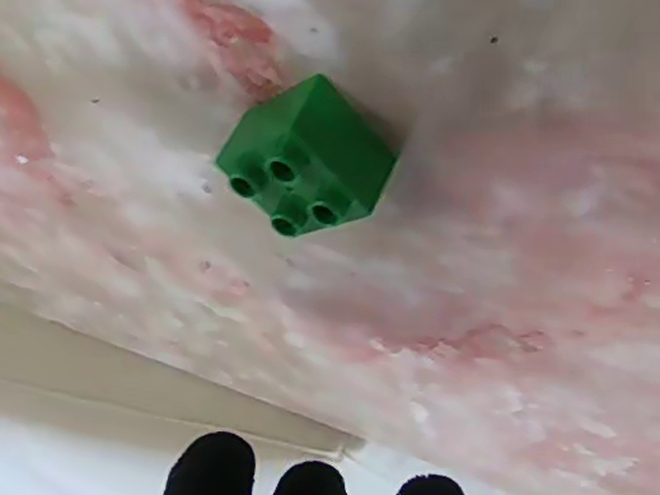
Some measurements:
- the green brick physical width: 4 cm
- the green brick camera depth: 18 cm
